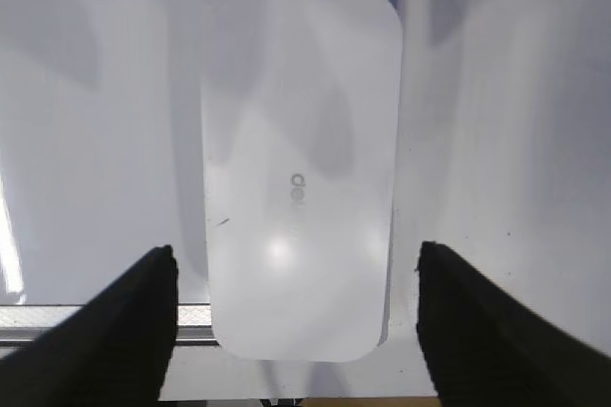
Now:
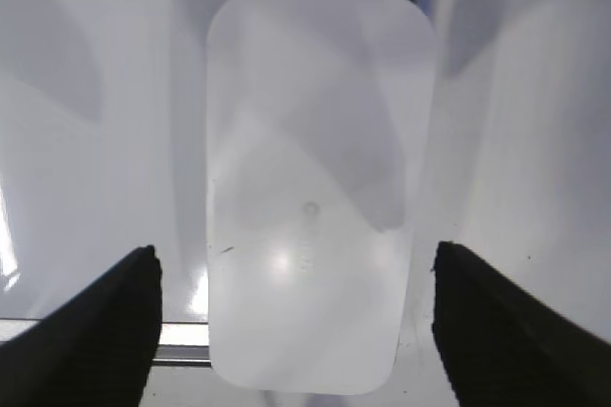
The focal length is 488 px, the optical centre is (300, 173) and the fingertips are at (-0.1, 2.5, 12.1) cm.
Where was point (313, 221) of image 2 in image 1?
[299, 198]
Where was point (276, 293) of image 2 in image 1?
[270, 269]
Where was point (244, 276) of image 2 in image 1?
[241, 248]
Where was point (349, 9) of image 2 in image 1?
[324, 1]
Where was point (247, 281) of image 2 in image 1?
[243, 253]
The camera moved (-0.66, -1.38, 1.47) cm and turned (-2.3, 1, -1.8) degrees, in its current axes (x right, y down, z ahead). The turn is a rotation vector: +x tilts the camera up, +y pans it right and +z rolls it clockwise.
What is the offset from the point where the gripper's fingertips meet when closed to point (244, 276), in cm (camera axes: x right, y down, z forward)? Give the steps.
Same point in image 1: (241, 248)
Lens distortion: small
With the camera's turn undone = (241, 248) rotated by (2.3, -1, 1.8) degrees = (231, 226)
Disparity in y = 226 − 276 = -50 px
Pixels from centre = 226 − 173 = 53 px
Depth = (focal length × move down − pixels from centre × move ahead) ÷ disparity = (488 × (-1.38) − 53 × 1.47) ÷ (-50) = (-673.44 − 77.91) ÷ (-50) = -751.35 ÷ (-50) = 15.0 cm
Right of the camera = (x − centre x) × depth ÷ focal length = (244 − 300) × 15.0 ÷ 488 = -1.7 cm
Down from the camera = (y − centre y) × depth ÷ focal length = (276 − 173) × 15.0 ÷ 488 = 3.2 cm
From the fingertips = (right, down, depth) − fingertips = (-1.7, 3.2, 15.0) − (-0.1, 2.5, 12.1) = (-1.6, 0.7, 2.9) cm
Would closing now pinch that exact spot? no
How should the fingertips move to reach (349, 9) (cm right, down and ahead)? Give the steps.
Same point in image 1: (324, 1)
Lens distortion: small
With the camera's turn undone = (324, 1) rotated by (2.3, -1, 1.8) degrees = (322, -20)
Disparity in y = -20 − 9 = -29 px
Pixels from centre = -20 − 173 = -193 px
Depth = (focal length × move down − pixels from centre × move ahead) ÷ disparity = (488 × (-1.38) − (-193) × 1.47) ÷ (-29) = (-673.44 − (-283.71)) ÷ (-29) = -389.73 ÷ (-29) = 13.4 cm
Right of the camera = (x − centre x) × depth ÷ focal length = (349 − 300) × 13.4 ÷ 488 = 1.3 cm
Down from the camera = (y − centre y) × depth ÷ focal length = (9 − 173) × 13.4 ÷ 488 = -4.5 cm
From the fingertips = (right, down, depth) − fingertips = (1.3, -4.5, 13.4) − (-0.1, 2.5, 12.1) = (1.4, -7.0, 1.3) cm
Would closing now pinch that exact spot? no
